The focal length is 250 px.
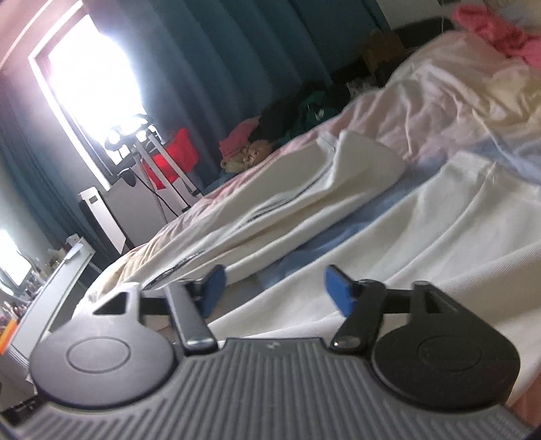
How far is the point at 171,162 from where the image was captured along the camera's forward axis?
3.865 feet

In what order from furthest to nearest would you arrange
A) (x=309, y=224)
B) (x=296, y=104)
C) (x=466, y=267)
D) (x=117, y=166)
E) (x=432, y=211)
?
(x=117, y=166), (x=296, y=104), (x=309, y=224), (x=432, y=211), (x=466, y=267)

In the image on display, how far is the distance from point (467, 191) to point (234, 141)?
129.0cm

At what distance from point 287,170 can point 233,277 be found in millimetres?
237

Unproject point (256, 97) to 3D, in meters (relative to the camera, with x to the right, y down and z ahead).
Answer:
(-0.116, -0.722, 1.476)

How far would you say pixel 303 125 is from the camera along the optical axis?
1.153 meters

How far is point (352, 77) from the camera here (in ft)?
4.683

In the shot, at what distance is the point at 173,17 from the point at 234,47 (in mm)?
477

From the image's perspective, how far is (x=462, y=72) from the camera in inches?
15.07

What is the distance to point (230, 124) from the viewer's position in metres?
1.509

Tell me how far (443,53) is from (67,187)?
229.8cm

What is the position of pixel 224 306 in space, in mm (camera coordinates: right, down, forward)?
(-69, 126, 317)

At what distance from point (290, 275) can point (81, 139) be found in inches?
79.35

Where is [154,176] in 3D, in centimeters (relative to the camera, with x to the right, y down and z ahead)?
(-60.8, -18.1, 115.8)

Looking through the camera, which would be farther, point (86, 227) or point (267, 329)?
point (86, 227)

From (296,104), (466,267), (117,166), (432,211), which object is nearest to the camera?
(466,267)

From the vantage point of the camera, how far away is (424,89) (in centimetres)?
43.9

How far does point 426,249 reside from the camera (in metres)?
0.204

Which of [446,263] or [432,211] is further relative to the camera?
[432,211]

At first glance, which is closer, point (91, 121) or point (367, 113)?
point (367, 113)

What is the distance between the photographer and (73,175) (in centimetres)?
147.0

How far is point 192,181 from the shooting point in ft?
4.442

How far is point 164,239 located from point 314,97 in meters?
1.005
